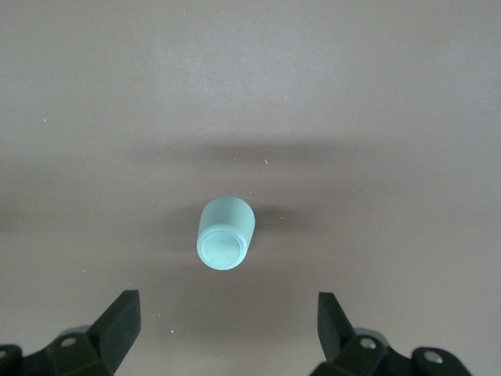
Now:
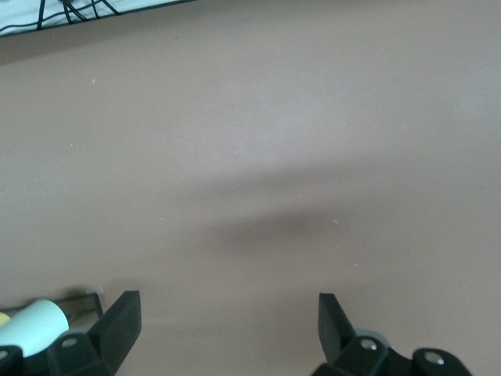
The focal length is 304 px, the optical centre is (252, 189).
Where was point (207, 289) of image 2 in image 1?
[97, 219]
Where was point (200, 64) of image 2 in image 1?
out of view
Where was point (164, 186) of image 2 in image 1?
[49, 77]
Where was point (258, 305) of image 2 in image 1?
[158, 247]
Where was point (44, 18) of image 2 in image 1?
out of view
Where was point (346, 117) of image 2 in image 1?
[300, 27]
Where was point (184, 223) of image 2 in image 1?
[73, 132]
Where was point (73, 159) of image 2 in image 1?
out of view
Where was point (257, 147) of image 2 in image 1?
[178, 46]
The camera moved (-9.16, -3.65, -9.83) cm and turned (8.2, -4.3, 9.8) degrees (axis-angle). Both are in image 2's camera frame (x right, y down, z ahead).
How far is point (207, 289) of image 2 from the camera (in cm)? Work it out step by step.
In image 1: (97, 219)
Lens distortion: small
Without the rotation = (97, 219) rotated by (-8.2, 4.3, -9.8) degrees = (131, 286)
Disparity in x = 131 - 207 = -76 px
Pixels from centre = 131 - 252 = -121 px
Depth = (focal length * move right - pixels from centre * move ahead) / disparity = (304 * (-9.16) - (-121) * (-9.83)) / (-76) = (-2784.64 - 1189.43) / (-76) = -3974.07 / (-76) = 52.3 cm
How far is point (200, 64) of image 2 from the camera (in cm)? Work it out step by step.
In image 1: out of view, so can't triangulate
Depth by eye: about 47.2 cm
